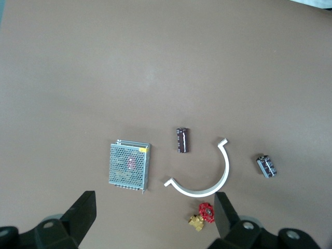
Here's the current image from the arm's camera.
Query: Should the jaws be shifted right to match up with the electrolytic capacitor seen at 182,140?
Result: Yes
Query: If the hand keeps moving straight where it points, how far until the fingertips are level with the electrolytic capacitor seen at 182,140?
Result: Approx. 34.5cm
